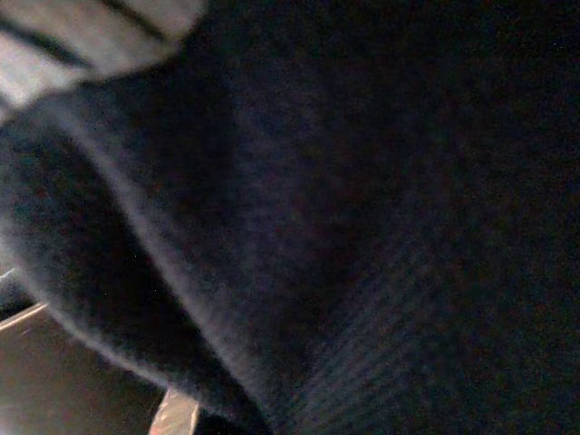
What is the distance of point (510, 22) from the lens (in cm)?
7.5

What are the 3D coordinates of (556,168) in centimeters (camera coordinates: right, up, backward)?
(5.2, 0.9, -7.2)

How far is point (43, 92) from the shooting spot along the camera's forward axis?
0.070 meters

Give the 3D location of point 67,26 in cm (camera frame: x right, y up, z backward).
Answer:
(-4.1, 3.4, -6.9)

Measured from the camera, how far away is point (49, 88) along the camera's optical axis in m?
0.072

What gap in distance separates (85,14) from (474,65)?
0.251 ft

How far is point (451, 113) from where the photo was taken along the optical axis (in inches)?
3.04

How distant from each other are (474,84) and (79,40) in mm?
78

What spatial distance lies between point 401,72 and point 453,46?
0.039 ft

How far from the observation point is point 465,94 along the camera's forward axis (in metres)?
0.077

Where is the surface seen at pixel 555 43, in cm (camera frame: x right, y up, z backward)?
(5.3, 3.4, -7.5)

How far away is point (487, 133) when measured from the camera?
0.077 meters

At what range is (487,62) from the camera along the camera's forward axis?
77 mm

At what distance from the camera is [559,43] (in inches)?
2.93

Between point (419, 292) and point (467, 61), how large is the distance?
49 millimetres

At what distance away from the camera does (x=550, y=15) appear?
74 millimetres
